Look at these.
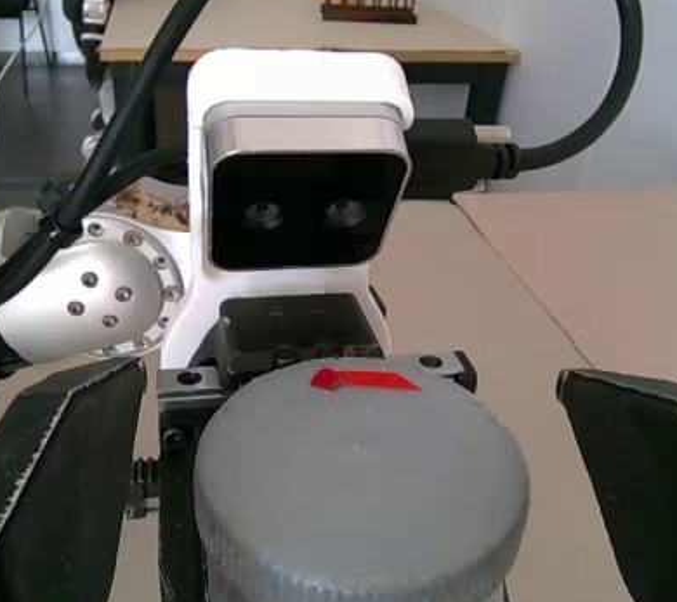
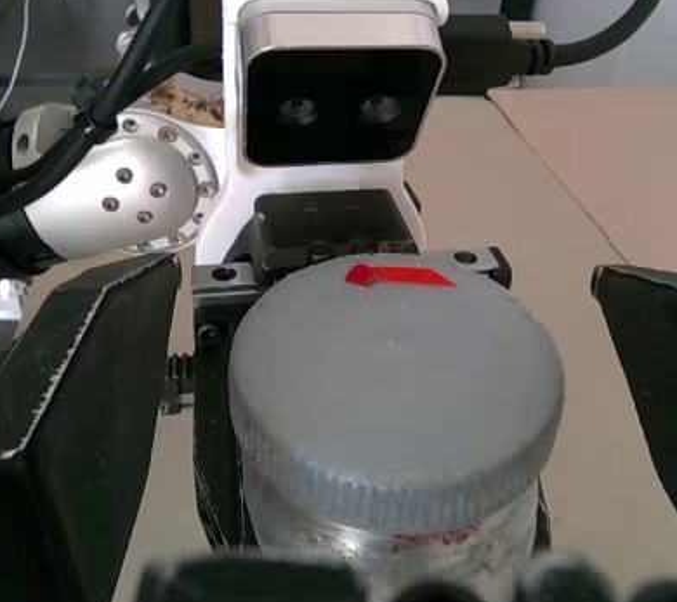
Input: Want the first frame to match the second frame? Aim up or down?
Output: down
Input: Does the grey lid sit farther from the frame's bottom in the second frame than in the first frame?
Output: yes
